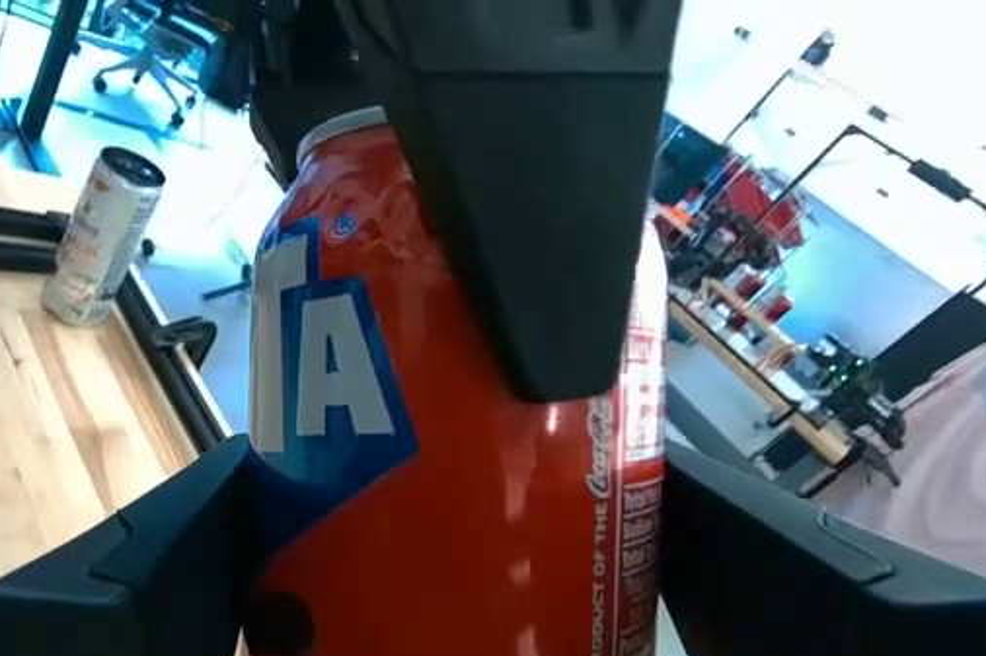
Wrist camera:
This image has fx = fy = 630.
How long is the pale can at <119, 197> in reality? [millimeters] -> 162 millimeters
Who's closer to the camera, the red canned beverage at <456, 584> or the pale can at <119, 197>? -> The red canned beverage
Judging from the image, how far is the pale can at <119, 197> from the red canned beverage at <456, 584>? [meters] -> 0.532 meters
